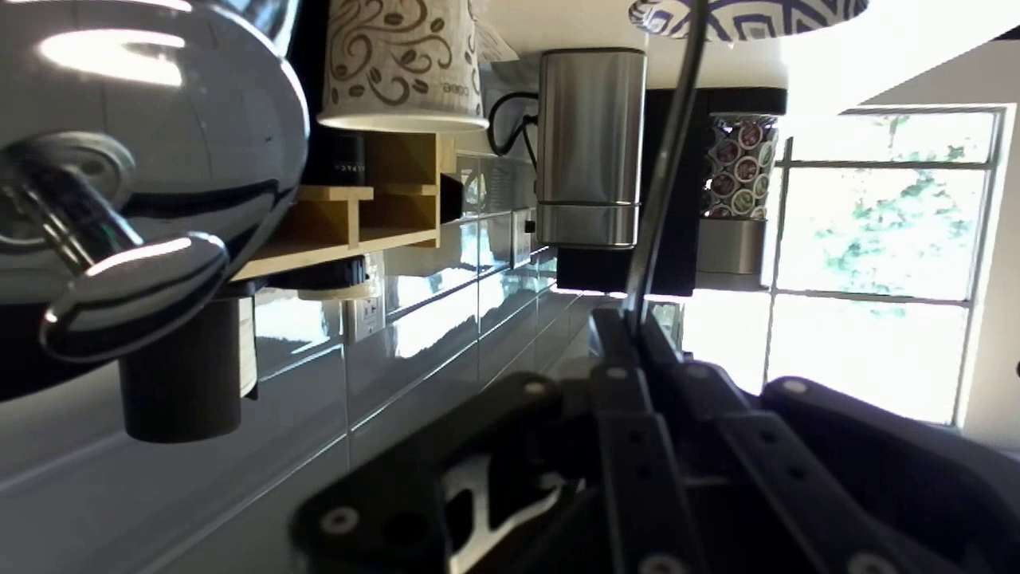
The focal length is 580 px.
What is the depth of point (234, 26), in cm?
13.2
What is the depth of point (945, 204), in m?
3.600
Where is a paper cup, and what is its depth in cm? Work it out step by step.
Position in the image: (402, 58)
Opposite edges: (326, 66), (477, 66)
Apparent span = 477 - 326 = 151 px
Actual span: about 7.3 cm
Distance = focal length * actual span / apparent span = 580 * 7.3 / 151 = 28.0 cm
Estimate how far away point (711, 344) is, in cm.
418.3
